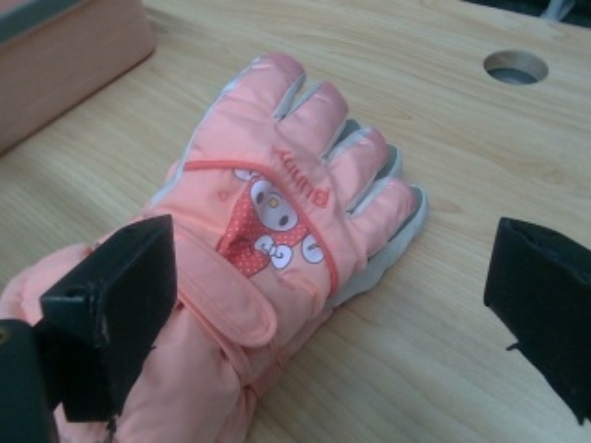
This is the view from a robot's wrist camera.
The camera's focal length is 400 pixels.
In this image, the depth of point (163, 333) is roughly 12.5 centimetres.
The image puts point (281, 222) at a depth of 17.0 centimetres.
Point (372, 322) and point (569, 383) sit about 14.5 centimetres from each other.
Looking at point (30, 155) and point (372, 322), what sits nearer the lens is point (372, 322).
